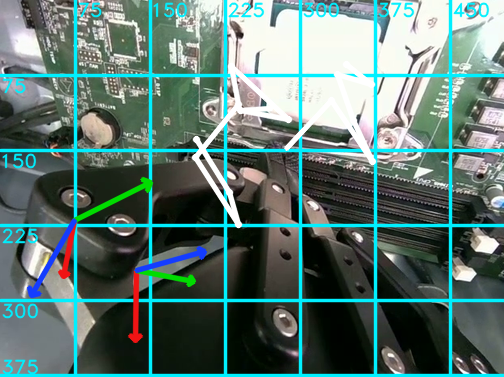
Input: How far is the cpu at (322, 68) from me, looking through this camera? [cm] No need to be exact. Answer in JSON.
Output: {"value_cm": 12}
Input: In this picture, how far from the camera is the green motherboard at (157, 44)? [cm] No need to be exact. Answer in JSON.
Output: {"value_cm": 15}
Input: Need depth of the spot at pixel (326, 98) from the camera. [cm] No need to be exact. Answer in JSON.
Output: {"value_cm": 13}
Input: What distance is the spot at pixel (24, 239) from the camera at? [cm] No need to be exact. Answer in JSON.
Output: {"value_cm": 7}
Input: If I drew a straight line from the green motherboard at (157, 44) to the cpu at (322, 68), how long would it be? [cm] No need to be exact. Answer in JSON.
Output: {"value_cm": 8}
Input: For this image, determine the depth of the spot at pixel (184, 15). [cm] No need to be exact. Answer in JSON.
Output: {"value_cm": 14}
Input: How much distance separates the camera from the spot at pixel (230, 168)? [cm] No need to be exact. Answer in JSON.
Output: {"value_cm": 11}
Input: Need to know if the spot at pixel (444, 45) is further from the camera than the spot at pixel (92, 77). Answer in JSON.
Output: {"value": false}
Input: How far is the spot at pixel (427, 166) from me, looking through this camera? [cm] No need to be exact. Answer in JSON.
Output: {"value_cm": 14}
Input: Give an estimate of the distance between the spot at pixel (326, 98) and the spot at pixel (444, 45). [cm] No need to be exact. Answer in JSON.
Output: {"value_cm": 5}
